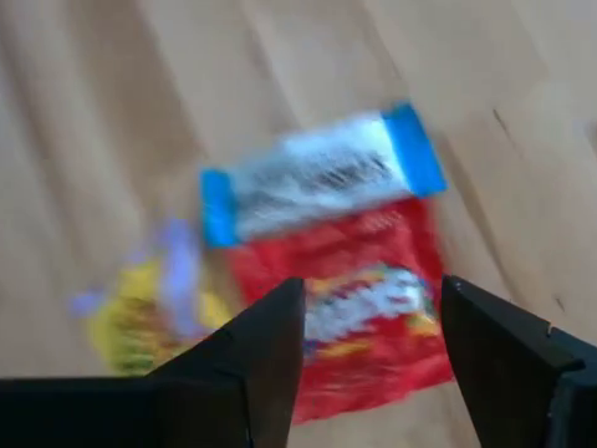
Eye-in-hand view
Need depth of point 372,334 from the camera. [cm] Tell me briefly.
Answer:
Looking through the camera, point 372,334 is about 14.3 cm away.
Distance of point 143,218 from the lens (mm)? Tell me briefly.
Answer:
From the viewpoint of this photo, point 143,218 is 191 mm away.
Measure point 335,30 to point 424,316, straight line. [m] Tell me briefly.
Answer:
The estimated distance from point 424,316 to point 335,30 is 0.116 m.
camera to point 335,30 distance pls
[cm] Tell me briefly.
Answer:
In this image, the depth of point 335,30 is roughly 16.0 cm.
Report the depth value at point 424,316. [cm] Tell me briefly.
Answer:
The depth of point 424,316 is 13.8 cm.
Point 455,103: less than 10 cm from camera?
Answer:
No
